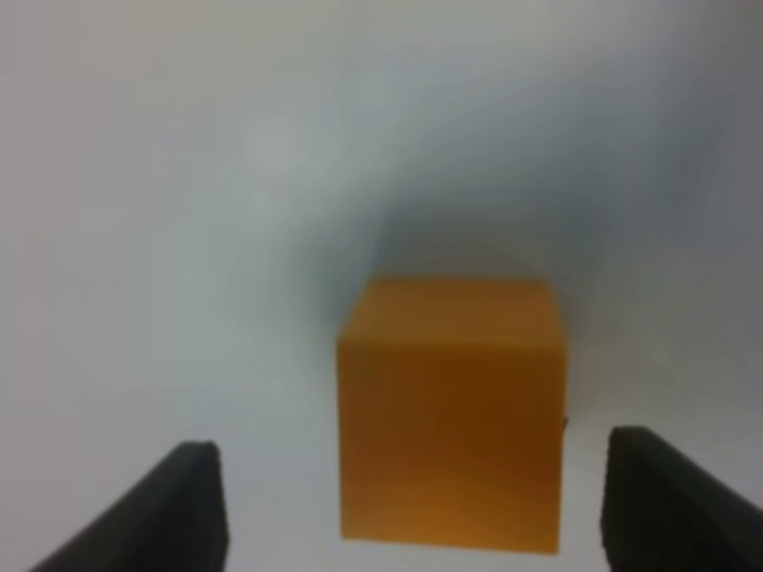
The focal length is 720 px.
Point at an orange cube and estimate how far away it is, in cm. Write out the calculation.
Location: (451, 405)
Edge pixels: (339, 412), (564, 418)
Size in the image = sqrt((564 - 339)**2 + (418 - 412)**2) = 225 px
Actual size ~ 3.7 cm
Distance from the camera = focal length * actual size / size in the image = 720 * 3.7 / 225 = 11.8 cm
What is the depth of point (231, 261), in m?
0.163
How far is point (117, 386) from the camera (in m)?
0.177
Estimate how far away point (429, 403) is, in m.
0.118
